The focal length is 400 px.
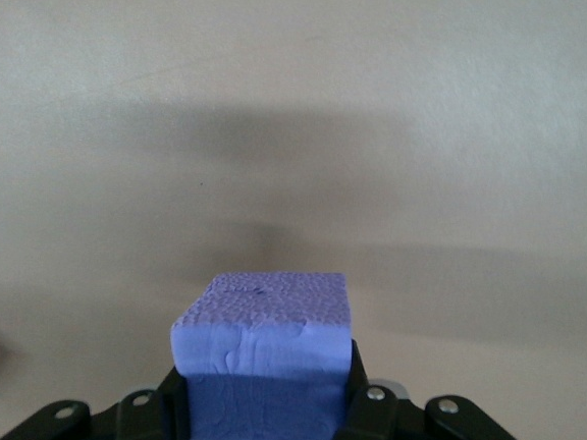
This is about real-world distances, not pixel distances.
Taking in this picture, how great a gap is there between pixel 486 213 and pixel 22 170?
333 mm

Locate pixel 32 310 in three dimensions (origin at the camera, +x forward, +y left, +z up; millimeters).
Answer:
(331, 218, -75)

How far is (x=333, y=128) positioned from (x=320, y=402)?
0.564 ft

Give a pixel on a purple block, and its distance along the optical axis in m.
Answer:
[266,323], 0.117 m

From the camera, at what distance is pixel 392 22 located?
225mm

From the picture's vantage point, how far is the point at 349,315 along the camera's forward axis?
0.410 feet

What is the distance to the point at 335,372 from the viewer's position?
0.117 meters

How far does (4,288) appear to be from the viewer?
13.04 inches

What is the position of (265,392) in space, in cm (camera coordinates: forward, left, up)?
(11.9, 0.8, -5.2)

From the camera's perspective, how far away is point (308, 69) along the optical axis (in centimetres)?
24.1

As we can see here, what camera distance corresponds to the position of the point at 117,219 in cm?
29.4

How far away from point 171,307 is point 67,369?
12.2cm

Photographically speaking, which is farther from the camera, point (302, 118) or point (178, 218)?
point (178, 218)

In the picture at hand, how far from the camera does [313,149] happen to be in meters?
0.253

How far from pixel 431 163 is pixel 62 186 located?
0.869ft

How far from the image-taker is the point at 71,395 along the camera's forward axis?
0.347m

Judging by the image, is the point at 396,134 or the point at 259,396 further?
the point at 396,134

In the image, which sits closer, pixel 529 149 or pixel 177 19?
pixel 529 149
